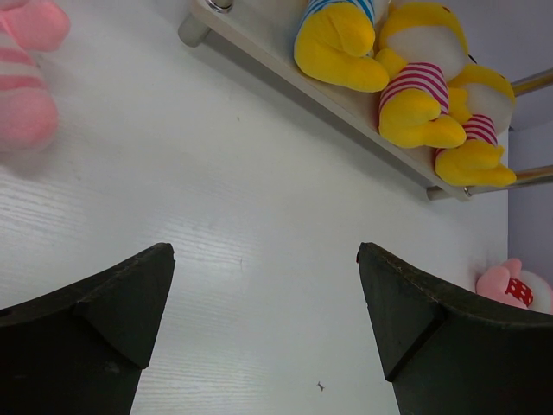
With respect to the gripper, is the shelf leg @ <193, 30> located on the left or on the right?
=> left
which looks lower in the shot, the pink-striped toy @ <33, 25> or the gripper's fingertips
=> the gripper's fingertips
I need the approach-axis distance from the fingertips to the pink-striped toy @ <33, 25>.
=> ~5.6 inches
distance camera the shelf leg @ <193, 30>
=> ~12.8 inches
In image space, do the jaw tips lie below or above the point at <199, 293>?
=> above
